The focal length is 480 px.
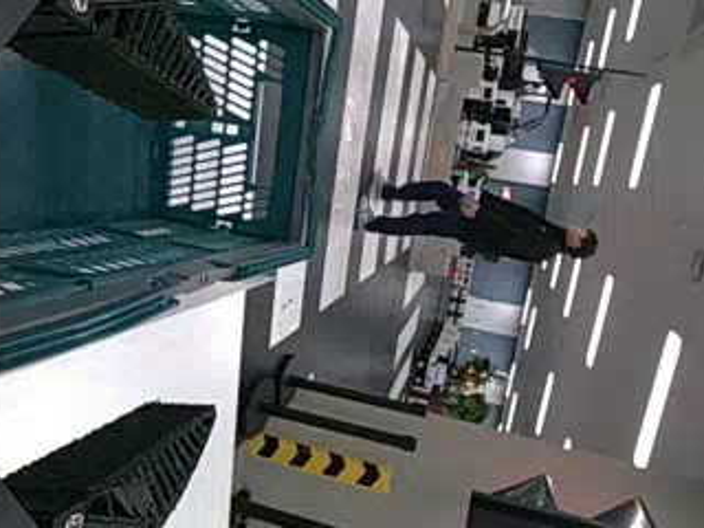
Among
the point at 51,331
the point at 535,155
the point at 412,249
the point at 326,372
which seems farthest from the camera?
the point at 535,155

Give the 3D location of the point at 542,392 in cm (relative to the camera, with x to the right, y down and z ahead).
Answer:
(359.0, 243.2, 869.2)

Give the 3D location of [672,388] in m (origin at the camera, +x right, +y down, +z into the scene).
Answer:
(2.550, 0.995, 3.563)

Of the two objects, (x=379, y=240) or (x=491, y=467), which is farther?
(x=379, y=240)

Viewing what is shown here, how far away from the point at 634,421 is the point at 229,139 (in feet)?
15.95

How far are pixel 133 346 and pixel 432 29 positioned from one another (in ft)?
18.08

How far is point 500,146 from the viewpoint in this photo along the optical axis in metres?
9.41

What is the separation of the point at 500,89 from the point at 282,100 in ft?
32.26

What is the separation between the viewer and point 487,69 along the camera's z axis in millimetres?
8322

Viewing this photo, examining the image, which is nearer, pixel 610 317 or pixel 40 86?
pixel 40 86

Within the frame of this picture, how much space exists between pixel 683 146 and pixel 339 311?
3.65 meters

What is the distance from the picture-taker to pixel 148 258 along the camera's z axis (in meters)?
0.31

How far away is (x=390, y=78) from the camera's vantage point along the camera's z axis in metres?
3.91

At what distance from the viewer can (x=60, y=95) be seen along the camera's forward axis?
35.8 centimetres

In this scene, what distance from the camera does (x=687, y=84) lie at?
14.661 ft

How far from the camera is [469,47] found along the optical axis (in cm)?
611.5

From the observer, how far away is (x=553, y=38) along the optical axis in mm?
12158

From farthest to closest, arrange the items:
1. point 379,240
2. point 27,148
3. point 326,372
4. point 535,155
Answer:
point 535,155 → point 379,240 → point 326,372 → point 27,148

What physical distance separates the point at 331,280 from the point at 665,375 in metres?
2.85

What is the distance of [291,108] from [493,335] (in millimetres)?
14046

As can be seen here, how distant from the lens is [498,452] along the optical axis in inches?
109.83

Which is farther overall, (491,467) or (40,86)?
(491,467)

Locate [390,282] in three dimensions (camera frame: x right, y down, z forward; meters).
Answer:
(0.471, 0.223, 5.689)
